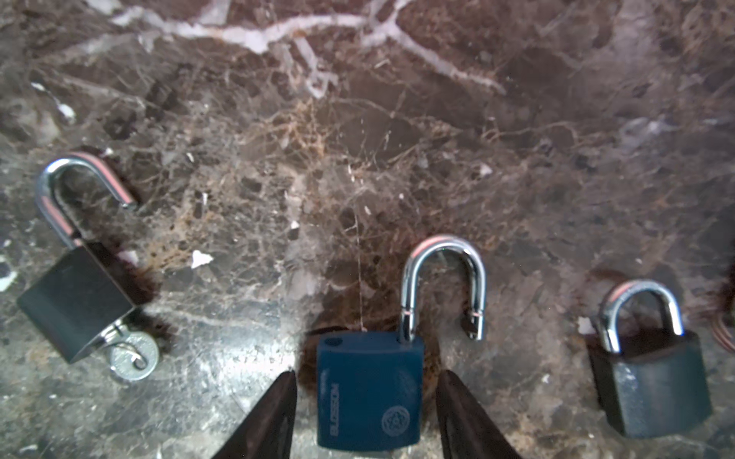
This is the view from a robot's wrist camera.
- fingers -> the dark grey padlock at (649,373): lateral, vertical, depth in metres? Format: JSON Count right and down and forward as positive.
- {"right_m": 0.097, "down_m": -0.010, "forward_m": -0.004}
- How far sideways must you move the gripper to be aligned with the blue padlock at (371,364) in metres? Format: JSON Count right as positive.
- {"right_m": 0.003}
